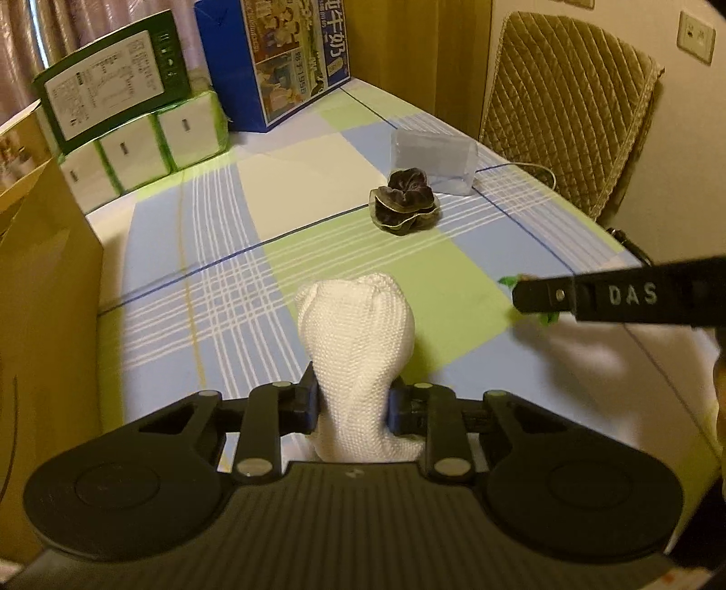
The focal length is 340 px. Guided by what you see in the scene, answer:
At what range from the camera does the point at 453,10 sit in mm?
618

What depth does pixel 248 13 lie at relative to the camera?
32.1 cm

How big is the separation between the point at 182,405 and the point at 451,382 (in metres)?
0.163

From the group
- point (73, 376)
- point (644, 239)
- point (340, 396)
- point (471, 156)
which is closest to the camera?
point (340, 396)

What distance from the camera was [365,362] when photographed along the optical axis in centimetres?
11.9

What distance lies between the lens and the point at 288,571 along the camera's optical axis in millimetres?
35

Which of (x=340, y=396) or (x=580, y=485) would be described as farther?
(x=340, y=396)

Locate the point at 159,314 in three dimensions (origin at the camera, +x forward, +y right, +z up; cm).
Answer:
(25.2, -16.5, -2.2)

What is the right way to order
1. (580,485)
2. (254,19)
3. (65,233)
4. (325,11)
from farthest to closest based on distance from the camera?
(325,11) → (254,19) → (65,233) → (580,485)

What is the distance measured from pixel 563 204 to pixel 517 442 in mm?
343

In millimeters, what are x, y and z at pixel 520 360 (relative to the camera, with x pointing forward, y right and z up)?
(206, 112, -49)

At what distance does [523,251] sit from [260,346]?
0.231 metres

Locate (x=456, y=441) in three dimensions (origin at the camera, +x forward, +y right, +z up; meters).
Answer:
(0.070, 0.023, -0.035)

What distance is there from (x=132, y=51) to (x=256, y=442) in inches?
17.75

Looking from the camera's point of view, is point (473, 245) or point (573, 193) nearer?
point (473, 245)

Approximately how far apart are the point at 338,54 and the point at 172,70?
34.3cm

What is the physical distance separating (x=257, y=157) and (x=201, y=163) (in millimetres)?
89

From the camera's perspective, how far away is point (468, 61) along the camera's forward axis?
0.753 metres

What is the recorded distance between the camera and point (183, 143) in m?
0.386

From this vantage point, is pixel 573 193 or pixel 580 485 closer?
pixel 580 485

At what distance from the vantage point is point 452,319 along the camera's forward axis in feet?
0.763

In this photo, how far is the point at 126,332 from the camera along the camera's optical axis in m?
0.240

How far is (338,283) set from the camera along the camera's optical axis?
139mm
